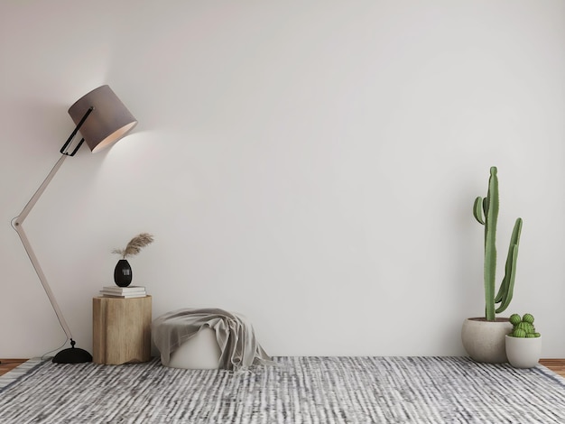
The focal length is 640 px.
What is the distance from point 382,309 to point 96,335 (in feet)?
6.18

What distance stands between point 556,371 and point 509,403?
1005 millimetres

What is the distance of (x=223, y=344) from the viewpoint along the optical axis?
3854mm

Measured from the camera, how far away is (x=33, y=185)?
4363mm

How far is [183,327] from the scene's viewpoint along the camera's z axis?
12.7 feet

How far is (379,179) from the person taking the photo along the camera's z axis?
4.38 meters

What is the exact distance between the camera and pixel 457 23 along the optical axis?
14.5ft

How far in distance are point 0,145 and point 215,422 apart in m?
2.65

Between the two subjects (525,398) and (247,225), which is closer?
(525,398)

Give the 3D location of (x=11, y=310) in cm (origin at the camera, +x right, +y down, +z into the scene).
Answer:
(-184, 67, 434)

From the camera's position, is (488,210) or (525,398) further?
(488,210)

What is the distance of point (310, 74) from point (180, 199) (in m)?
1.25

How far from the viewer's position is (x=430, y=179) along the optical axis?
14.4 ft

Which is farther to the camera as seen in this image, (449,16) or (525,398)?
(449,16)

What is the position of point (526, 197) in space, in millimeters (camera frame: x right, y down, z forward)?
(1675, -102, 4379)

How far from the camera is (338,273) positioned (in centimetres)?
434

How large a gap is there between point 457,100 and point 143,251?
7.86 ft

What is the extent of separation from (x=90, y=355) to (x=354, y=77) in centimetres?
256

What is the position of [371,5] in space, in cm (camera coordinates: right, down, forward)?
(62, -143, 442)

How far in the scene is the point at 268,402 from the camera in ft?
10.3

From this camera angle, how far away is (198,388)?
3.42 metres
